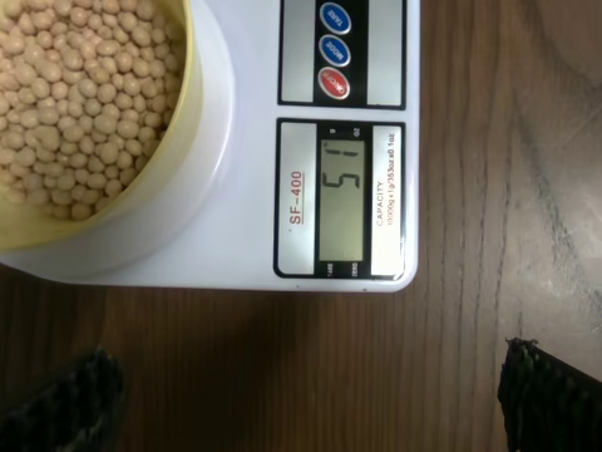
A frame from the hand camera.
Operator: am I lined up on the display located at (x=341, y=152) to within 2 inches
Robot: Yes
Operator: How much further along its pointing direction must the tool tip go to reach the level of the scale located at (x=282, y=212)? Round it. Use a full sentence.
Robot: The fingertips would draw even with the scale located at (x=282, y=212) after a forward move of 9 centimetres.
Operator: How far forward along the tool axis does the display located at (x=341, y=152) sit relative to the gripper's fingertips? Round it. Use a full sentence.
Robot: Depth-wise, along the approach, the display located at (x=341, y=152) lies in front of the fingers by 10 centimetres.
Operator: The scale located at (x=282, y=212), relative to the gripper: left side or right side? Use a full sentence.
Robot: With respect to the fingers, the scale located at (x=282, y=212) is located on the left.
